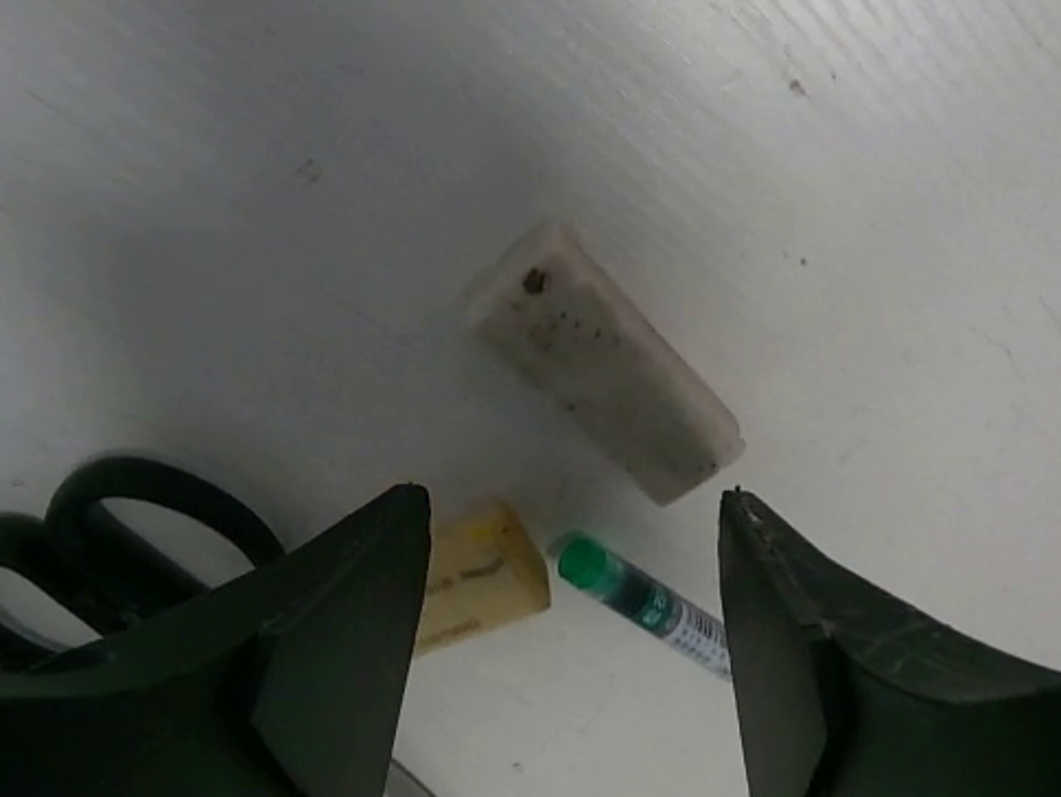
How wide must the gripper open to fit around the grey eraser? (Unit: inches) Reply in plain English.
A grasp on the grey eraser requires a jaw opening of about 0.8in.
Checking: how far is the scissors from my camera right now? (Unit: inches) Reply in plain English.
From the viewpoint of this photo, the scissors is 6.2in away.
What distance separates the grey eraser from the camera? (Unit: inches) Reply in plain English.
From the viewpoint of this photo, the grey eraser is 5.3in away.
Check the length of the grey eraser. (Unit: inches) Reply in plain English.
Measured end to end, the grey eraser is approximately 2.2in.
